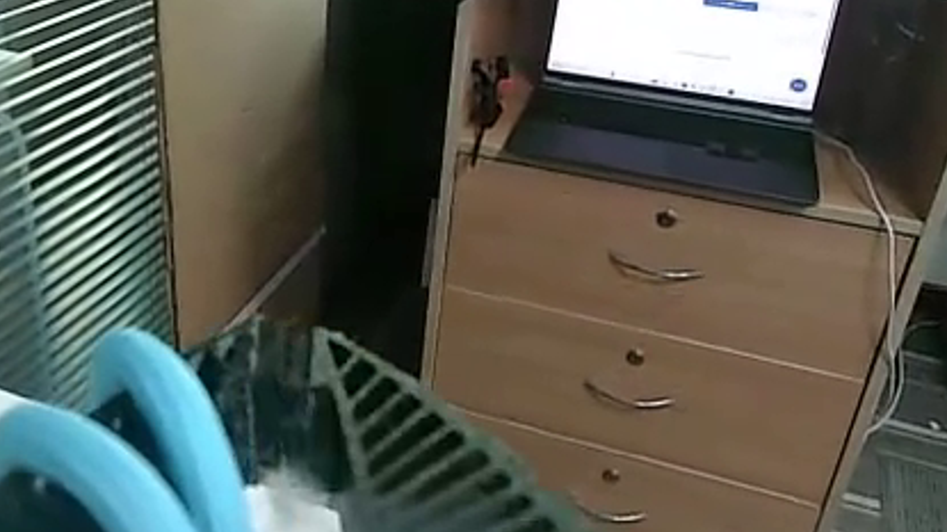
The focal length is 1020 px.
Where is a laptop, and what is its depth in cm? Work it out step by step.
Position in the image: (692, 26)
Edges: (550, 35), (821, 73)
Span in the image = sqrt((821 - 550)**2 + (73 - 35)**2) = 274 px
True span ~ 32.0 cm
Depth = focal length * true span / span in the image = 1020 * 32.0 / 274 = 119.1 cm
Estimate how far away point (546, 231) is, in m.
1.19
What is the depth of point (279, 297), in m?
1.54
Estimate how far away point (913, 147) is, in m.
1.11
